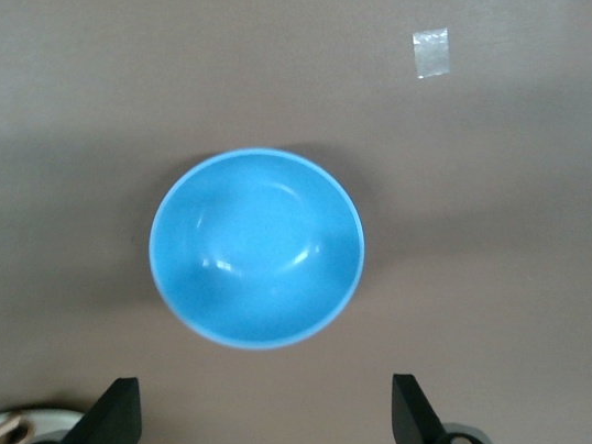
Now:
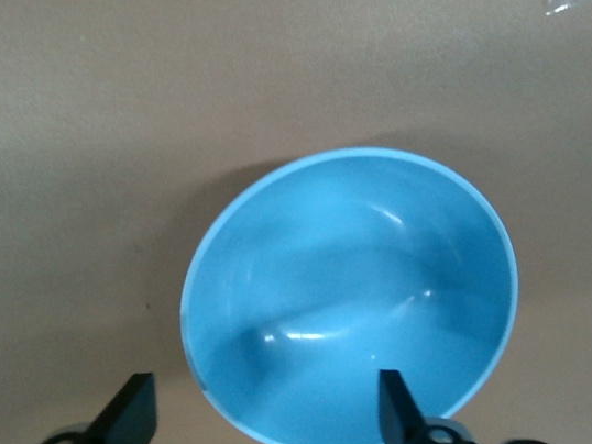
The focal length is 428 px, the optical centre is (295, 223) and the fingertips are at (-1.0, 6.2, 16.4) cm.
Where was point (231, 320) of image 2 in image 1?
[185, 254]
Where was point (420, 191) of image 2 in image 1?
[314, 185]
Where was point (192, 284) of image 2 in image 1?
[157, 225]
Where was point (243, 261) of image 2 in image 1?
[194, 214]
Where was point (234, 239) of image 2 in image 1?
[189, 197]
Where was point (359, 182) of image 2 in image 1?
[275, 172]
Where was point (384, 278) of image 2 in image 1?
[290, 239]
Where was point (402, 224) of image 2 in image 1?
[302, 204]
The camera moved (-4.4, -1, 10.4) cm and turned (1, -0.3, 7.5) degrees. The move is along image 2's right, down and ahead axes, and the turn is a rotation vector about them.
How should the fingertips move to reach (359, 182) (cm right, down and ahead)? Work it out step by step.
Same point in image 1: (275, 172)
Lens distortion: small
Without the rotation = (275, 172) rotated by (-1, 0.3, -7.5) degrees = (271, 182)
Disparity in x = 271 − 359 = -88 px
Pixels from centre = 271 − 295 = -24 px
Depth = (focal length × move right − pixels from centre × move ahead) / disparity = (428 × (-4.4) − (-24) × 10.4) / (-88) = (-1883.2 − (-249.6)) / (-88) = -1633.6 / (-88) = 18.6 cm
Right of the camera = (x − centre x) × depth / focal length = (359 − 295) × 18.6 / 428 = 2.8 cm
Down from the camera = (y − centre y) × depth / focal length = (182 − 223) × 18.6 / 428 = -1.8 cm
Offset = (right, down, depth) − fingertips = (2.8, -1.8, 18.6) − (-1.0, 6.2, 16.4) = (3.8, -8.0, 2.2) cm
Would closing now pinch that exact spot? no
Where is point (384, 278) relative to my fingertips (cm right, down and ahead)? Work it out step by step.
Same point in image 1: (290, 239)
Lens distortion: small
Without the rotation = (290, 239) rotated by (-1, 0.3, -7.5) degrees = (295, 247)
Disparity in x = 295 − 384 = -89 px
Pixels from centre = 295 − 295 = 0 px
Depth = (focal length × move right − pixels from centre × move ahead) / disparity = (428 × (-4.4) − 0 × 10.4) / (-89) = (-1883.2 − 0) / (-89) = -1883.2 / (-89) = 21.2 cm
Right of the camera = (x − centre x) × depth / focal length = (384 − 295) × 21.2 / 428 = 4.4 cm
Down from the camera = (y − centre y) × depth / focal length = (278 − 223) × 21.2 / 428 = 2.7 cm
Offset = (right, down, depth) − fingertips = (4.4, 2.7, 21.2) − (-1.0, 6.2, 16.4) = (5.4, -3.5, 4.8) cm
Would closing now pinch that exact spot? no
